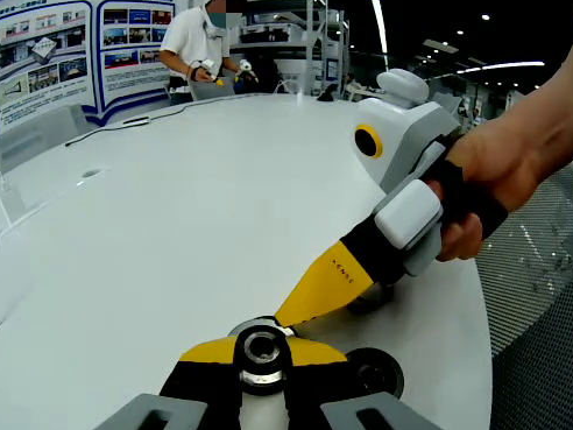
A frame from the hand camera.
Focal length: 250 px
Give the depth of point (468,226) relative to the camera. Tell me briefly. The depth is 12.8 cm.
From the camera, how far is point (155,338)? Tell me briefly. It's about 12.9 cm away.
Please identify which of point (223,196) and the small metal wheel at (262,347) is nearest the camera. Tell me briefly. The small metal wheel at (262,347).
